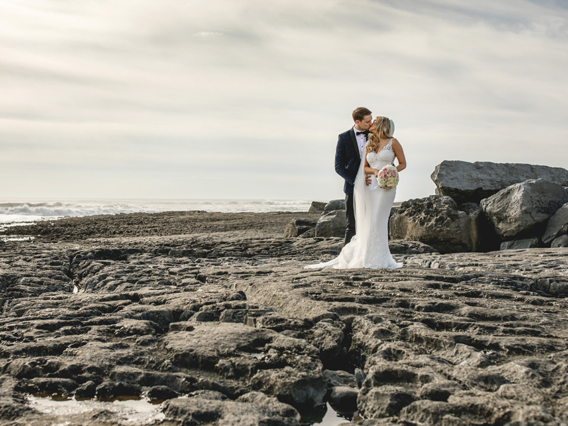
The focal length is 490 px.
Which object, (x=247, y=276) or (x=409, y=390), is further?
(x=247, y=276)

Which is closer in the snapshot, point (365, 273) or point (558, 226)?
point (365, 273)

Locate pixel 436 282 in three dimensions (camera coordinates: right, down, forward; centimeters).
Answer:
(163, 75, 543)

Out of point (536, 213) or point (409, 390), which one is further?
point (536, 213)

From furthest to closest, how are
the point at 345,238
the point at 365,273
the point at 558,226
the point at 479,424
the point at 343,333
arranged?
1. the point at 558,226
2. the point at 345,238
3. the point at 365,273
4. the point at 343,333
5. the point at 479,424

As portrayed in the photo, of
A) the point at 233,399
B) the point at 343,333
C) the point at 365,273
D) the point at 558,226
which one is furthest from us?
the point at 558,226

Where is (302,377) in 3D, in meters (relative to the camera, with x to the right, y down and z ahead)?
(0.11, 1.06, 3.19)

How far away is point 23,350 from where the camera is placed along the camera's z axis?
364 cm

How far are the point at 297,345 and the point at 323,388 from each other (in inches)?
19.5

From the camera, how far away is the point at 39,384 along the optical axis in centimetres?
314

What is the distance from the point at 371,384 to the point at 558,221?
28.2ft

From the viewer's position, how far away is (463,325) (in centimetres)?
394

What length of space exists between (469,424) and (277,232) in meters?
12.0

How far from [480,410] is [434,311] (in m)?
1.75

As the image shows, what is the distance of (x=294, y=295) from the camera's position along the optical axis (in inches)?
193

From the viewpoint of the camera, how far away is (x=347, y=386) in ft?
10.8

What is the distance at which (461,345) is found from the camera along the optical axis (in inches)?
138

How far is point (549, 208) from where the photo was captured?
10560 millimetres

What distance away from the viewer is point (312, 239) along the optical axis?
11.4 meters

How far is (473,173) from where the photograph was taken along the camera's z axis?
457 inches

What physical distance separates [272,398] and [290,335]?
974 millimetres

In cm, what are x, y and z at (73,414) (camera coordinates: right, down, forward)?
(-125, 120, 282)

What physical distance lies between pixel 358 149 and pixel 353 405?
514 cm
